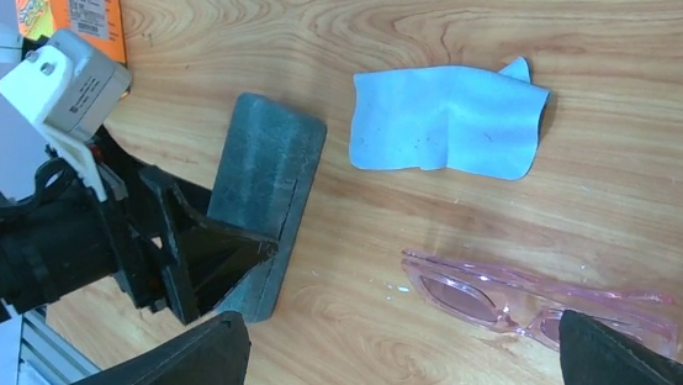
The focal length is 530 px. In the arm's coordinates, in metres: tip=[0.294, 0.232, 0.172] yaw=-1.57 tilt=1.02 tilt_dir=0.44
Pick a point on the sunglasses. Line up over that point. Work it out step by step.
Sunglasses: at (539, 307)
Spot straight below the gripper: (565, 296)
Offset right in the image ≈ -0.013 m
Offset up in the image ≈ -0.006 m
Image right, in the arm's axes = (cos(yaw), sin(yaw)) = (cos(-1.57), sin(-1.57)) = (0.001, -1.000)
Image up, in the arm's axes = (-sin(yaw), cos(yaw)) = (1.000, 0.001)
Move = offset right × image right + offset up × image up = -0.013 × (0.001, -1.000) + (-0.006) × (1.000, 0.001) = (-0.006, 0.013) m
Goal = tip + move = (0.294, 0.232) + (-0.006, 0.013) = (0.288, 0.245) m
Length of the move = √((-0.006)² + 0.013²) = 0.014 m
Lined up to begin with (within 0.02 m)? 0.014 < 0.02, so yes
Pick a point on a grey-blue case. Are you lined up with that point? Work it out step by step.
Grey-blue case: at (268, 184)
Spot straight below the gripper: (565, 296)
Offset right in the image ≈ -0.193 m
Offset up in the image ≈ 0.073 m
Image right, in the arm's axes = (cos(yaw), sin(yaw)) = (cos(-1.57), sin(-1.57)) = (0.001, -1.000)
Image up, in the arm's axes = (-sin(yaw), cos(yaw)) = (1.000, 0.001)
Move = offset right × image right + offset up × image up = -0.193 × (0.001, -1.000) + 0.073 × (1.000, 0.001) = (0.073, 0.193) m
Goal = tip + move = (0.294, 0.232) + (0.073, 0.193) = (0.367, 0.425) m
Length of the move = √(0.073² + 0.193²) = 0.206 m
Lined up (within 0.02 m)? 0.206 ≥ 0.02, so no
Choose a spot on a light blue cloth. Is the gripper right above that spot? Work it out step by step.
Light blue cloth: at (446, 116)
Spot straight below the gripper: (565, 296)
Offset right in the image ≈ -0.063 m
Offset up in the image ≈ 0.102 m
Image right, in the arm's axes = (cos(yaw), sin(yaw)) = (cos(-1.57), sin(-1.57)) = (0.001, -1.000)
Image up, in the arm's axes = (-sin(yaw), cos(yaw)) = (1.000, 0.001)
Move = offset right × image right + offset up × image up = -0.063 × (0.001, -1.000) + 0.102 × (1.000, 0.001) = (0.102, 0.063) m
Goal = tip + move = (0.294, 0.232) + (0.102, 0.063) = (0.396, 0.295) m
Length of the move = √(0.102² + 0.063²) = 0.120 m
Lined up (within 0.02 m)? 0.120 ≥ 0.02, so no
